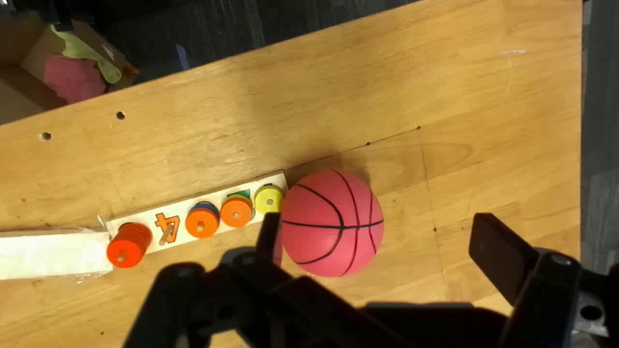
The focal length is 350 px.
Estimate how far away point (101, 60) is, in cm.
103.1
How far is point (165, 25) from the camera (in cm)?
114.3
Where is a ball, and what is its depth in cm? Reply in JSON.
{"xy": [331, 211], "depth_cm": 35.2}
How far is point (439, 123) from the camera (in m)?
0.45
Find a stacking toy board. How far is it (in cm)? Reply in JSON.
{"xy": [166, 215], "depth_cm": 42.2}
